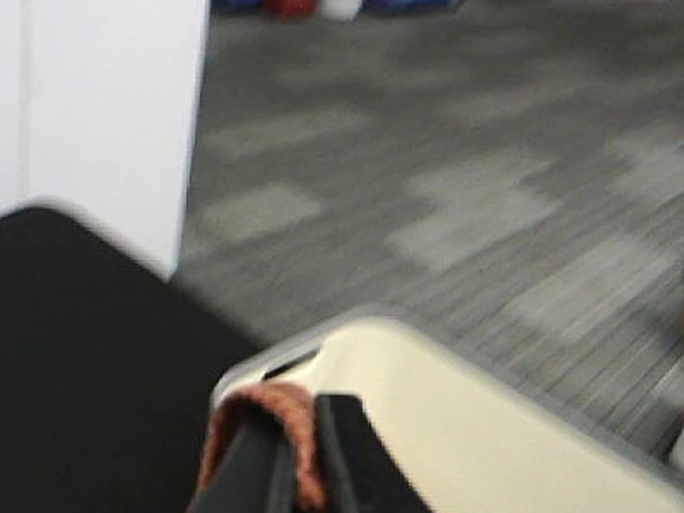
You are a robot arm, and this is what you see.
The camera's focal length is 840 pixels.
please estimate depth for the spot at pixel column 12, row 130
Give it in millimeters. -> 1223 millimeters
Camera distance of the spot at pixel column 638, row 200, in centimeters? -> 361.6 centimeters
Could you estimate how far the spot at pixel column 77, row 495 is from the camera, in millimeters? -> 818 millimeters
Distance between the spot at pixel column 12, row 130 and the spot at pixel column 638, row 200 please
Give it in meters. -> 2.950 meters
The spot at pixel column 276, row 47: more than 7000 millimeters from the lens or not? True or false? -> False
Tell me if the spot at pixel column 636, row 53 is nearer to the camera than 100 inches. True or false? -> False
